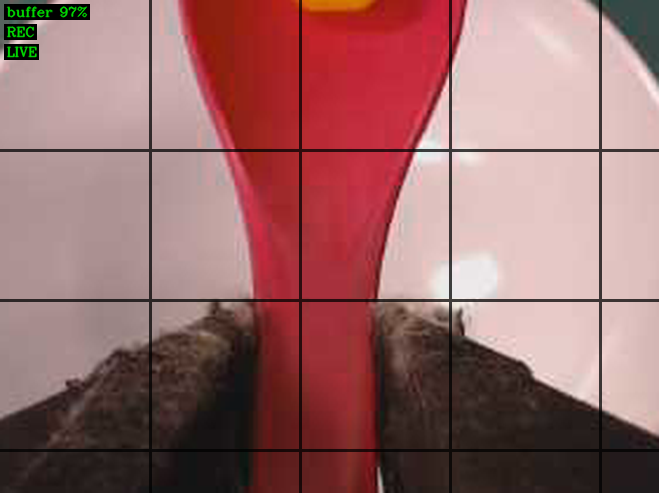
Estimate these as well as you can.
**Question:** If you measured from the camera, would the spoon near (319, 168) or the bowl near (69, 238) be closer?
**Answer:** the spoon

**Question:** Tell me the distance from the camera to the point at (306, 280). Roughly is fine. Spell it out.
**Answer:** one hundred sixty-five millimetres

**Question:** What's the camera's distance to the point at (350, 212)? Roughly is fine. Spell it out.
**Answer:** one hundred sixty-seven millimetres

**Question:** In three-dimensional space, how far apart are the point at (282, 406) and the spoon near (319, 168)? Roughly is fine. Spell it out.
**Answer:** twenty-seven millimetres

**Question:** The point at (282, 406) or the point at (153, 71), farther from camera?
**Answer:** the point at (153, 71)

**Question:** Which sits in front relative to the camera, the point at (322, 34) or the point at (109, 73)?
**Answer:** the point at (322, 34)

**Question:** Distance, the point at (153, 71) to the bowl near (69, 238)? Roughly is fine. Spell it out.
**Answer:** forty-two millimetres

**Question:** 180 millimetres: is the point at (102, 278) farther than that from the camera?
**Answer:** yes

